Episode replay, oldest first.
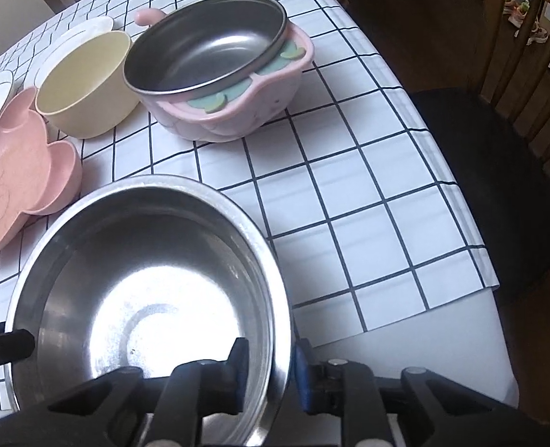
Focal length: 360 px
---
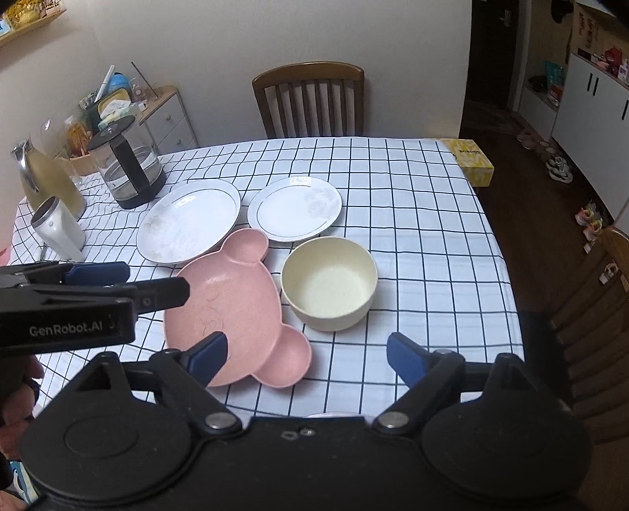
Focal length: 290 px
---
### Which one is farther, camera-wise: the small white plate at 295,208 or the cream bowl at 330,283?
The small white plate is deeper.

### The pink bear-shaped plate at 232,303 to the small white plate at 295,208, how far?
I get 193 millimetres.

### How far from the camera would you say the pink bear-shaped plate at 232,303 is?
It's 393 millimetres away.

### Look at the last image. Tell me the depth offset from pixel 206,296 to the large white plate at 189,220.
The gap is 107 millimetres.

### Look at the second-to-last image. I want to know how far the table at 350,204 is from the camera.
It's roughly 230 millimetres from the lens.

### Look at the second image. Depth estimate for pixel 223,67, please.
Estimated at 1016 millimetres.

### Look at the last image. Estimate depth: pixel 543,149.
Its depth is about 1661 millimetres.

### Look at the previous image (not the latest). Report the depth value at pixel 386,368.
Estimated at 183 millimetres.

